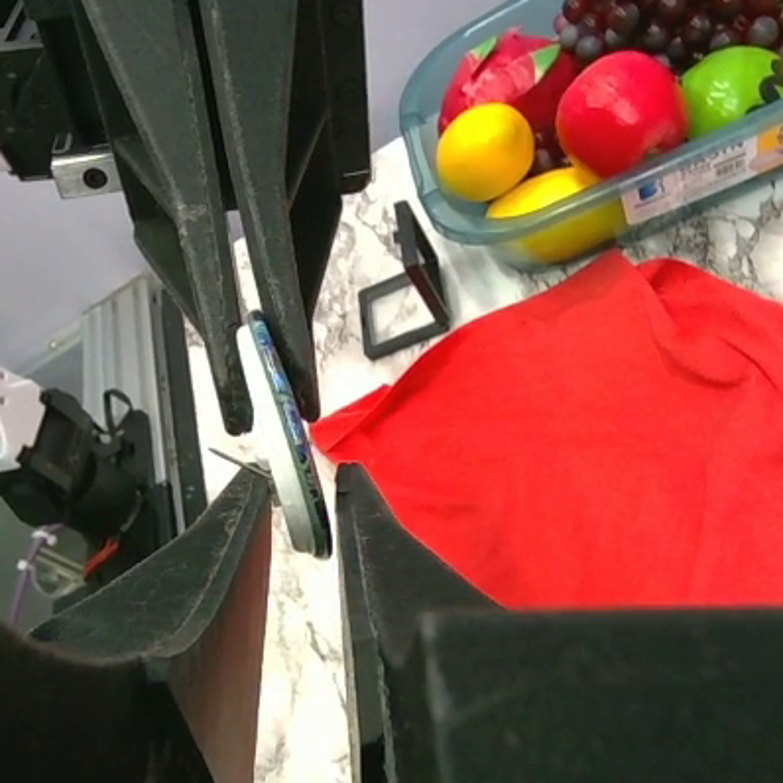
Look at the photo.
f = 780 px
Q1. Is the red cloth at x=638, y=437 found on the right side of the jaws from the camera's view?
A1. yes

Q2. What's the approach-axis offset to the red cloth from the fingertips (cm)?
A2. 18.7

